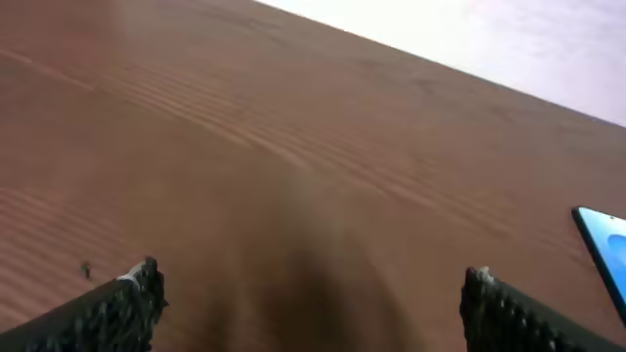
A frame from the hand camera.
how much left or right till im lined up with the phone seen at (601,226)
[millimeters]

Right by 279 mm.

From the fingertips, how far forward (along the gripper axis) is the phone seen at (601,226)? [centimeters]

18 cm.

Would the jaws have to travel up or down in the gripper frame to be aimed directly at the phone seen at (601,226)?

Down.

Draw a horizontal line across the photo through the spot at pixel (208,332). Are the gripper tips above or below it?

Above.

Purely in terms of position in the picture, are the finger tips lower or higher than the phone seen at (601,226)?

Lower.

